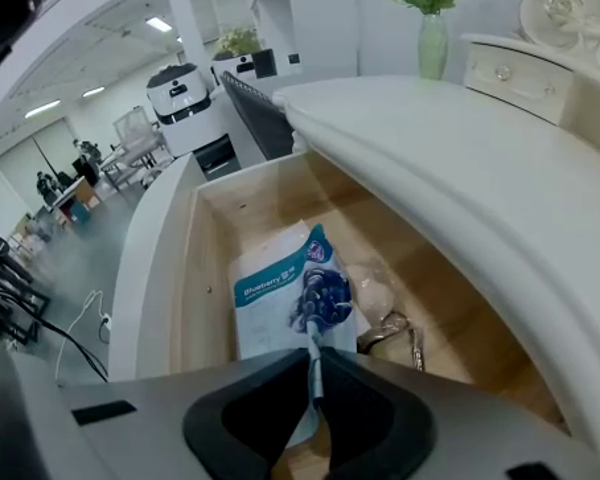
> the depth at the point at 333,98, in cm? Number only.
18.5
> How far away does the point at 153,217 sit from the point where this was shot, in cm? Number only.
15.7
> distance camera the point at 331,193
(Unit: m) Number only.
0.267
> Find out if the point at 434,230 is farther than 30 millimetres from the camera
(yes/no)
Yes
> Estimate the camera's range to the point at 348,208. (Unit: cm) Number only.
27.0
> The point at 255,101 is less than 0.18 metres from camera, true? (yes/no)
No
